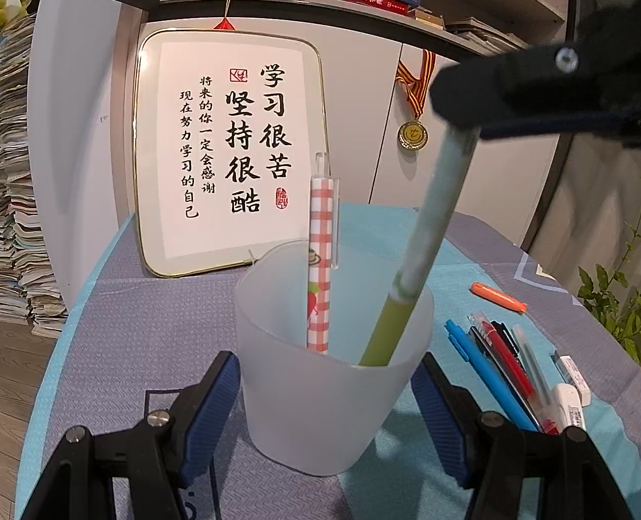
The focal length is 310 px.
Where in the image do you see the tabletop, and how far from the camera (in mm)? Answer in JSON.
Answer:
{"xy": [135, 332], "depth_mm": 185}

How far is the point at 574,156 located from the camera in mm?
650

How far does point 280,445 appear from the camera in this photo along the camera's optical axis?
0.116m

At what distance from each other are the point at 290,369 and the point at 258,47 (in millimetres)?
306

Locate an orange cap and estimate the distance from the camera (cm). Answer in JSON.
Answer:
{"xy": [499, 298], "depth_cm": 28.4}

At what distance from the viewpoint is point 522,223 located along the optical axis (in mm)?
778

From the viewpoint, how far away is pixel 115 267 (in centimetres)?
24.0

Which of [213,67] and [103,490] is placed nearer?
[103,490]

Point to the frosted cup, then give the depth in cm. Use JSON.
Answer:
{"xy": [328, 383], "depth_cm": 8.5}

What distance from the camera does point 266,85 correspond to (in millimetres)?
267

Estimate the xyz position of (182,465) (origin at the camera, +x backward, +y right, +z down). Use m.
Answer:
(-0.059, -0.035, 0.050)

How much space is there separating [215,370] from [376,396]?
0.177 feet

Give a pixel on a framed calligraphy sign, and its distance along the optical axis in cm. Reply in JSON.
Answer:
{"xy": [227, 151], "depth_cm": 25.7}

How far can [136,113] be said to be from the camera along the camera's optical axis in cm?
21.0

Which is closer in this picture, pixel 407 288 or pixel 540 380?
pixel 407 288

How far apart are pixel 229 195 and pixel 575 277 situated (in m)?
0.923

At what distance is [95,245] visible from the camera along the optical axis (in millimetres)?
538

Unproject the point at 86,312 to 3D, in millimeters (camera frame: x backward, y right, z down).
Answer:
(-187, -183, 37)

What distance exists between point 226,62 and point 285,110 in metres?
0.079

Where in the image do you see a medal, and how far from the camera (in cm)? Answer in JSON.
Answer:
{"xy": [412, 134], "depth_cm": 58.5}

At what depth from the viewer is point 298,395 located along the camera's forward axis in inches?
3.62

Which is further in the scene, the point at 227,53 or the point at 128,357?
the point at 227,53

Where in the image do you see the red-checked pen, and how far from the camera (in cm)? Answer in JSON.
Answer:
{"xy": [321, 262], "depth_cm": 11.6}
